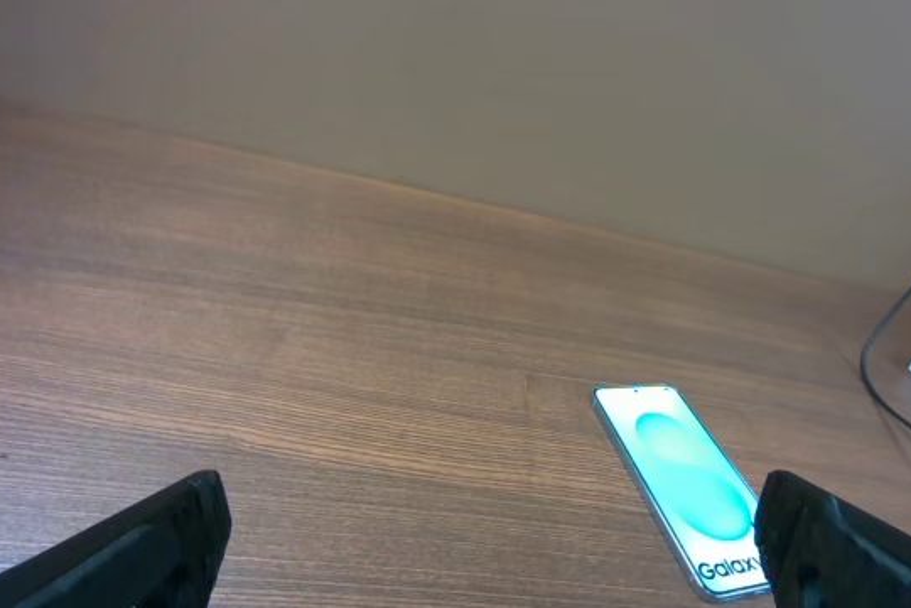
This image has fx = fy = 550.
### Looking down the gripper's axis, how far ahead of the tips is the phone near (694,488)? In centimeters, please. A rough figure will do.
17 centimeters.

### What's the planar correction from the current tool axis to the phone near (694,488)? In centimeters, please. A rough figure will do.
11 centimeters to the right, then 16 centimeters down.

